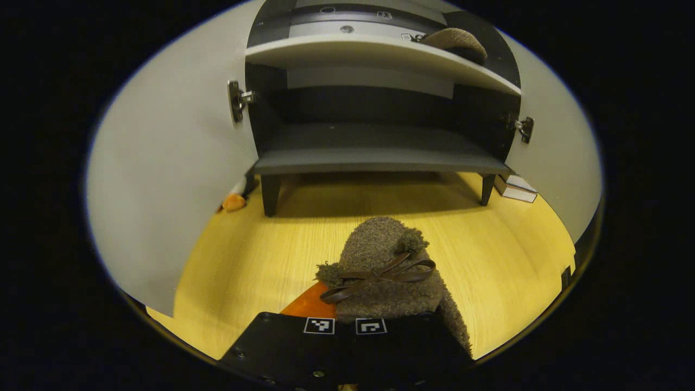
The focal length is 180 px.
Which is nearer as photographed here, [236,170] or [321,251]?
[236,170]

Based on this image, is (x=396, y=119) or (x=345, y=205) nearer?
(x=345, y=205)

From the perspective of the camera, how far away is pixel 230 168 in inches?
5.35

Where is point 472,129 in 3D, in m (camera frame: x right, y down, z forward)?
(0.309, -0.193, 0.313)

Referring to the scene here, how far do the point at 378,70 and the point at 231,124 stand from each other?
0.389m

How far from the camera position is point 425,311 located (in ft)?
0.231

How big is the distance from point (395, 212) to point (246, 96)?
0.932 feet

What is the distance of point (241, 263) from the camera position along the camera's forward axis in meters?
0.197

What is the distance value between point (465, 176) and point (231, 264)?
1.773 feet

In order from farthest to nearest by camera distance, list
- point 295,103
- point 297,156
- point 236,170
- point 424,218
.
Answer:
point 295,103 → point 424,218 → point 297,156 → point 236,170

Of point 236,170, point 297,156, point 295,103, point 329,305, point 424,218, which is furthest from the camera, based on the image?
point 295,103

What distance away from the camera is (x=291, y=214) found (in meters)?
0.276

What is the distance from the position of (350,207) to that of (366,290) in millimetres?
205

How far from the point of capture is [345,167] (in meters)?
0.201

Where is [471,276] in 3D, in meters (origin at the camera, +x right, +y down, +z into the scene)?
(0.176, 0.124, 0.175)

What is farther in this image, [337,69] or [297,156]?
[337,69]

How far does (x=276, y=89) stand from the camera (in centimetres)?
25.1

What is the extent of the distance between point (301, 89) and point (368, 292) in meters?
0.454

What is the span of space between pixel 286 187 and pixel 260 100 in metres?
0.197

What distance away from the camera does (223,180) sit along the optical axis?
126 mm

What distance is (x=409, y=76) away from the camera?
32.2cm

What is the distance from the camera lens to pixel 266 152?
0.733 ft

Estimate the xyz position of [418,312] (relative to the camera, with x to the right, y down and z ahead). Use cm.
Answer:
(4.0, 7.3, 7.1)
